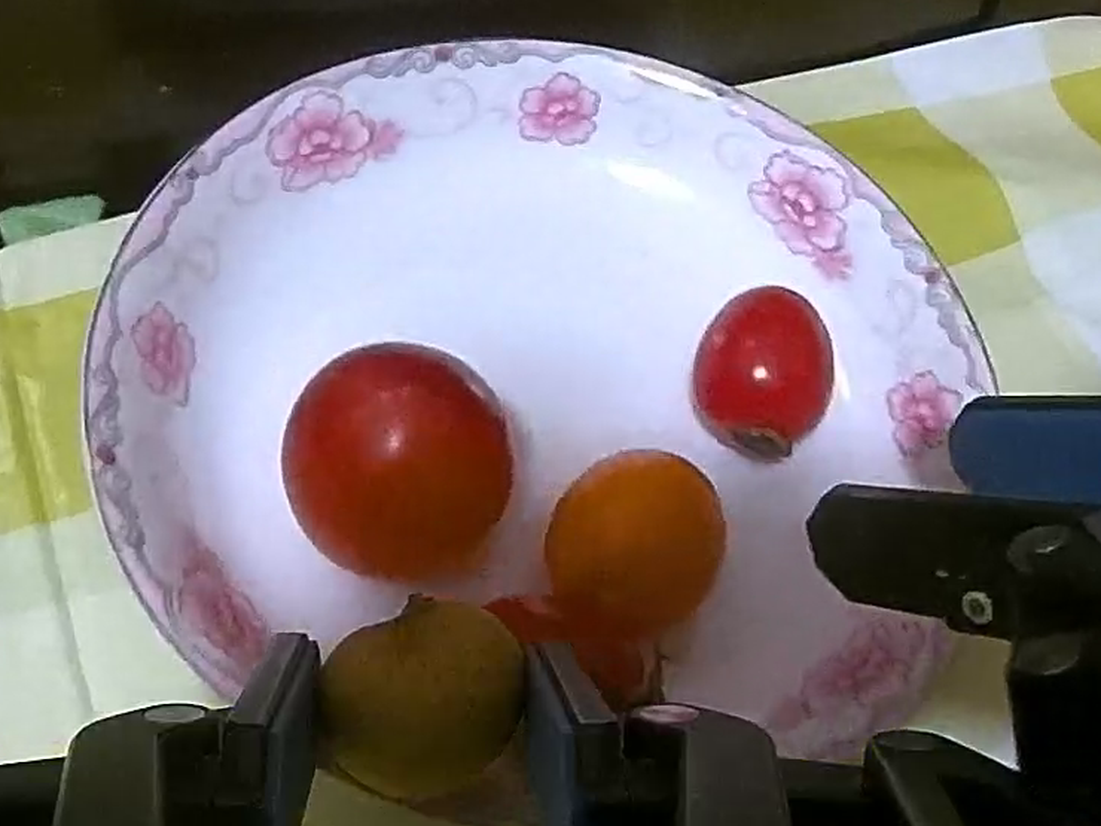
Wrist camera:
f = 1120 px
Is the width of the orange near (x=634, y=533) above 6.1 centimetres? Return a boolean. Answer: False
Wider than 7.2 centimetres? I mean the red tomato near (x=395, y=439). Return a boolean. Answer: False
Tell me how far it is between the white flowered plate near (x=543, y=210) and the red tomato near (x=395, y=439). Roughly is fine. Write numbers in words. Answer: Ten centimetres
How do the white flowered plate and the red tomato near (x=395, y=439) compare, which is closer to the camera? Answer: The red tomato
